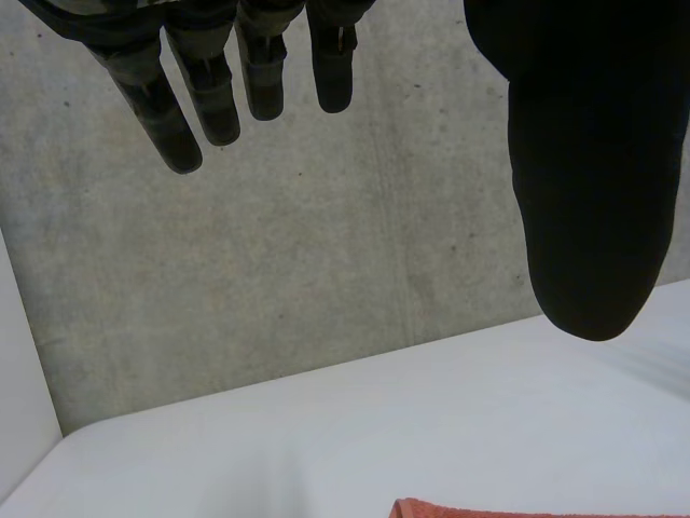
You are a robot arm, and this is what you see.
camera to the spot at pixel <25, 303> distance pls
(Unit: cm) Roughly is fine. 62 centimetres
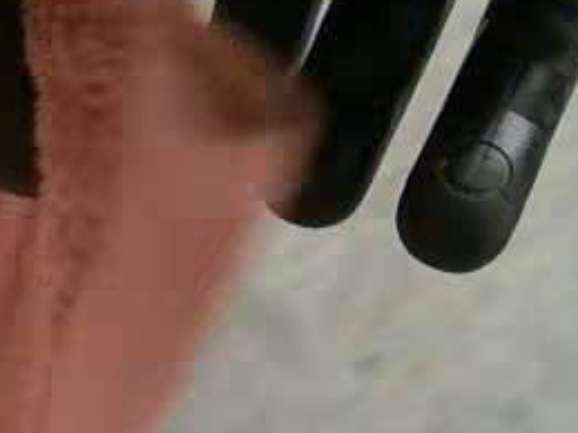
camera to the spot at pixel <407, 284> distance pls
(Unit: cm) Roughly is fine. 64 centimetres
